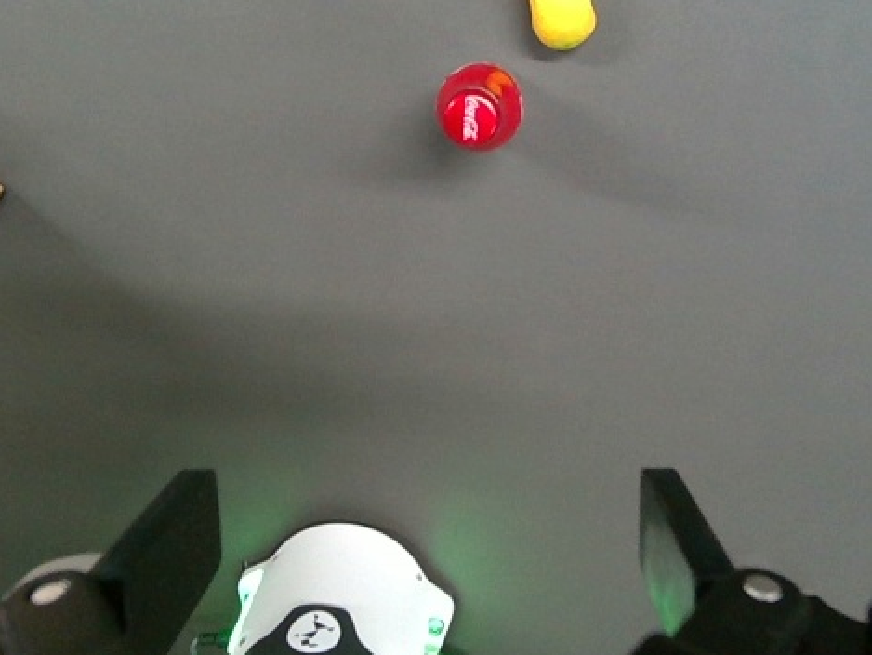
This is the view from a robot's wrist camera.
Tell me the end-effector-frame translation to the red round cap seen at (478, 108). Right: 0.015 meters, up: 0.090 meters, forward: 0.206 meters.
